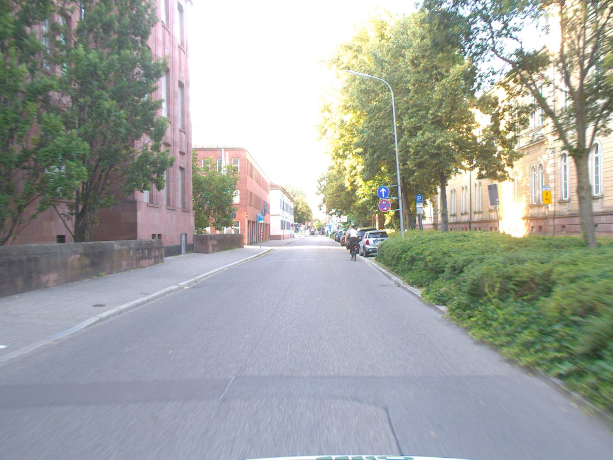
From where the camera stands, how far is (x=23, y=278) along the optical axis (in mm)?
14309

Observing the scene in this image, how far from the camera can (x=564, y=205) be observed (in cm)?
4558

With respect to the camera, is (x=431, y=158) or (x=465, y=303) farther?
(x=431, y=158)

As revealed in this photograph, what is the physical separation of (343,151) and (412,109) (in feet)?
54.4

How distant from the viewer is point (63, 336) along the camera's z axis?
9.95 metres

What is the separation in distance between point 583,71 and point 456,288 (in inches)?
201

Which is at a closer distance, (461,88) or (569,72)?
(569,72)

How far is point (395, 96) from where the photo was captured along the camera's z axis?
134 feet

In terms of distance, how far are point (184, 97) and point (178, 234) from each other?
8167mm

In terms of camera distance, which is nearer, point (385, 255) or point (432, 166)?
point (385, 255)

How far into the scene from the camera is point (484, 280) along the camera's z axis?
9767mm

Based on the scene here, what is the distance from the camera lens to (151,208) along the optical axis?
2826 cm

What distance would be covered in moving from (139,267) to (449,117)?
20.2m

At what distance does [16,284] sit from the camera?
45.5ft

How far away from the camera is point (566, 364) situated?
19.9ft

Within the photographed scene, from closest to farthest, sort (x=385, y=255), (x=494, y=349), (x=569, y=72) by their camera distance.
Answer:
(x=494, y=349), (x=569, y=72), (x=385, y=255)

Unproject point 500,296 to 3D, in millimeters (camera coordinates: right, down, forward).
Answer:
(3004, 976, 9483)

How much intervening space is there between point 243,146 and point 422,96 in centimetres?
3137

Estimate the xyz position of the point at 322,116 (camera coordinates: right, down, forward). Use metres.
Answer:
(1.45, -9.80, 56.02)

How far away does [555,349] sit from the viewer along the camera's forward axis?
6.47 m

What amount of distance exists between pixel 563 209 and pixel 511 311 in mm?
40865

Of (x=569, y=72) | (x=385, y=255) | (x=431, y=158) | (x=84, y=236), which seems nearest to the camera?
(x=569, y=72)

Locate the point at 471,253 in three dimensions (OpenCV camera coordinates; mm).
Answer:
(3963, 534, 14764)
